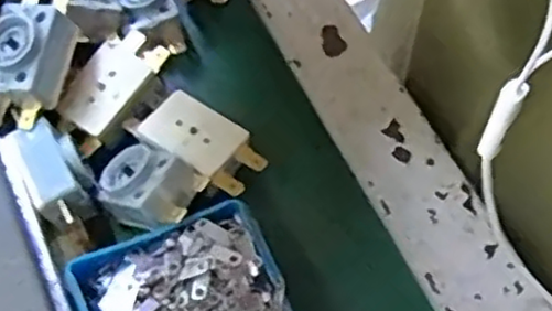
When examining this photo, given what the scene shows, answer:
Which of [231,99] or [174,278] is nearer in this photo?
[174,278]

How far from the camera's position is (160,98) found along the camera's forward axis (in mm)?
328

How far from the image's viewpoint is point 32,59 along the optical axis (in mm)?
291

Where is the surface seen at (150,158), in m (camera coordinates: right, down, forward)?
(-0.049, 0.001, 0.291)

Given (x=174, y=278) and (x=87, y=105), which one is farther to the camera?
(x=87, y=105)

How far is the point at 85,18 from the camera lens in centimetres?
32.3

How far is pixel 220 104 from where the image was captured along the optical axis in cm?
33.6

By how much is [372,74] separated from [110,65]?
113 millimetres

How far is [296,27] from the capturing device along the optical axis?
0.354 metres

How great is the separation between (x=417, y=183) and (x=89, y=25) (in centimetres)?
15.3

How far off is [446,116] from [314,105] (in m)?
0.057

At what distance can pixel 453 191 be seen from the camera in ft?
1.019

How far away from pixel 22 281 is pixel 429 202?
16.1 cm

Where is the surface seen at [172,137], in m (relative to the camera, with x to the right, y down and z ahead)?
(-0.042, -0.007, 0.303)

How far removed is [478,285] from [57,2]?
7.91 inches

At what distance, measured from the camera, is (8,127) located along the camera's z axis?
0.973 ft

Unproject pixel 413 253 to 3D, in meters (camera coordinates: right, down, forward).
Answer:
(0.054, 0.039, 0.298)

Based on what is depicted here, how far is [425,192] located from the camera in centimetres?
31.0

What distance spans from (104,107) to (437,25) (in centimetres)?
14.0

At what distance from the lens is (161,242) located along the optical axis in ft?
0.911
